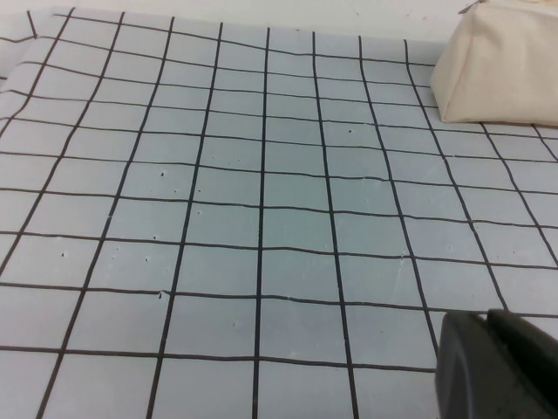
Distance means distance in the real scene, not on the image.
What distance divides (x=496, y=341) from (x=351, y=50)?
67.1 centimetres

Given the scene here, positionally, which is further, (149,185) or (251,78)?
(251,78)

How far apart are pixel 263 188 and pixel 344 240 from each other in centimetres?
9.0

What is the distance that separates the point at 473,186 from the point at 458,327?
0.44 meters

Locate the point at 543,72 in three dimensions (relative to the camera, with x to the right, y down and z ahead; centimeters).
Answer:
(28.3, -15.2, 56.1)

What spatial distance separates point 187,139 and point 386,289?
246 mm

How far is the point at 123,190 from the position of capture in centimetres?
44.9

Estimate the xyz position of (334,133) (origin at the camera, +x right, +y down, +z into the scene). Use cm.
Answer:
(6.2, -8.8, 55.5)

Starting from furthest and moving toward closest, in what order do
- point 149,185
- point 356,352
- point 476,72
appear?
point 476,72, point 149,185, point 356,352

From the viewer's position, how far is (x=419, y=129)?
22.86 inches

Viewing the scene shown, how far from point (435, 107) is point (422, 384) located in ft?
1.24

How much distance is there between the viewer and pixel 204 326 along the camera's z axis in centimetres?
35.5

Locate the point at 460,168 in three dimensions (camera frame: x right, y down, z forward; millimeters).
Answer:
(186, -49, 533)

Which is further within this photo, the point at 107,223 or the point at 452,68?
the point at 452,68

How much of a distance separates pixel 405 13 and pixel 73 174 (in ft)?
1.62

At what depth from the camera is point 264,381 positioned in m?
0.33

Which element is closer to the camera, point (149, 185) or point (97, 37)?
point (149, 185)

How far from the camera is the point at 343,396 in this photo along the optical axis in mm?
329

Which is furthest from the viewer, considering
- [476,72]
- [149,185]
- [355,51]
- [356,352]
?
[355,51]

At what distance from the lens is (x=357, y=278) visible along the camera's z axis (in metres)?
0.41

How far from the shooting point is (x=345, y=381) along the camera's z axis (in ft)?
1.10

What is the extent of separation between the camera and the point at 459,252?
1.441 ft

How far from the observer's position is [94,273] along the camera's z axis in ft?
1.25
